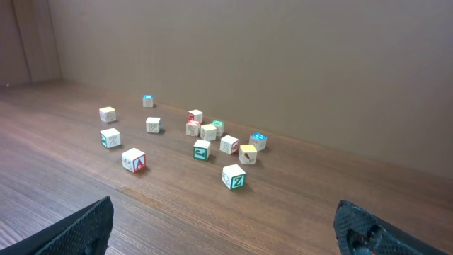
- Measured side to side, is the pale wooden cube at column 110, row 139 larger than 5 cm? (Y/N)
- N
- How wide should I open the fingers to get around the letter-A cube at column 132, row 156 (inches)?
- My estimate is 1.6 in.
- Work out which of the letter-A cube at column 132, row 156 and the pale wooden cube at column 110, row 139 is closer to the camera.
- Closer: the letter-A cube
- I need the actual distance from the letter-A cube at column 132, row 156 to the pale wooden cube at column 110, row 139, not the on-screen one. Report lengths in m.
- 0.104 m
